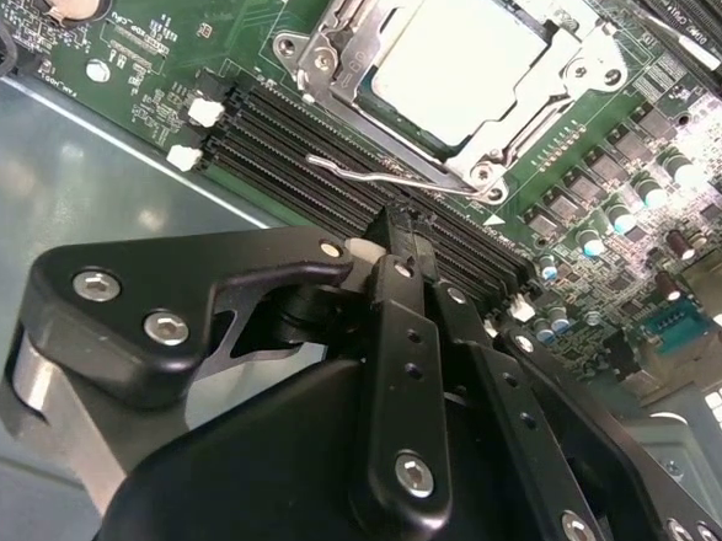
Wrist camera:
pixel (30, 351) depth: 7 cm
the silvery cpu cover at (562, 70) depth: 15 cm
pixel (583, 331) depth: 23 cm
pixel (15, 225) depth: 21 cm
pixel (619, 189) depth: 19 cm
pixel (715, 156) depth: 17 cm
